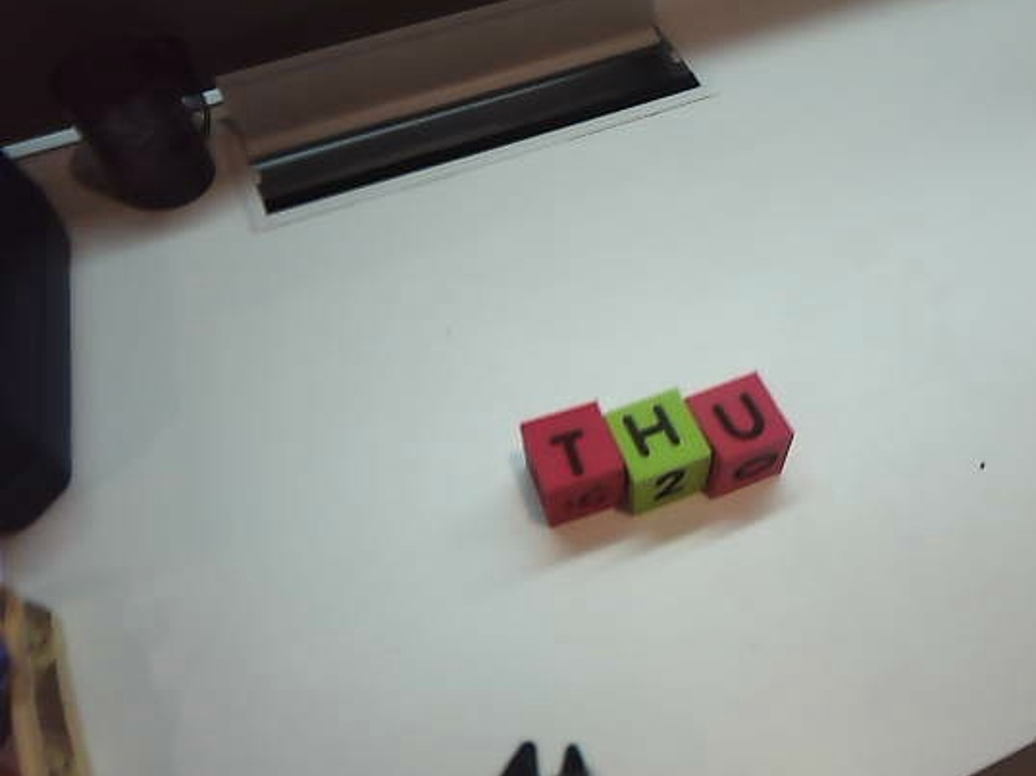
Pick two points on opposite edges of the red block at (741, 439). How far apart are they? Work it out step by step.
True size ≈ 6.5 cm
Opposite edges: (722, 384), (756, 480)
Size in the image = √((756 − 722)² + (480 − 384)²) = 102 px
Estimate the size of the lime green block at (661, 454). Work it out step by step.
True size ≈ 6.3 cm
Opposite edges: (643, 402), (677, 498)
Size in the image = √((677 − 643)² + (498 − 402)²) = 102 px
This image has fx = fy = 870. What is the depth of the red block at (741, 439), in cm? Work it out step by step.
Depth = focal length × true size ÷ size in the image = 870 × 6.5 ÷ 102 = 55.4 cm
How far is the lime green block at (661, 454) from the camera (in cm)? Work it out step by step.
Depth = focal length × true size ÷ size in the image = 870 × 6.3 ÷ 102 = 53.7 cm
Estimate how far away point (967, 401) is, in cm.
59.6
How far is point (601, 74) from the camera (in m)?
0.764
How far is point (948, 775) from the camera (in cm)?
47.2
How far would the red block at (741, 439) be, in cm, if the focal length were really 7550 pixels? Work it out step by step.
Depth = focal length × true size ÷ size in the image = 7550 × 6.5 ÷ 102 = 481.1 cm
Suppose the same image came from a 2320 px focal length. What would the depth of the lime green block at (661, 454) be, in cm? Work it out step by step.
Depth = focal length × true size ÷ size in the image = 2320 × 6.3 ÷ 102 = 143.3 cm
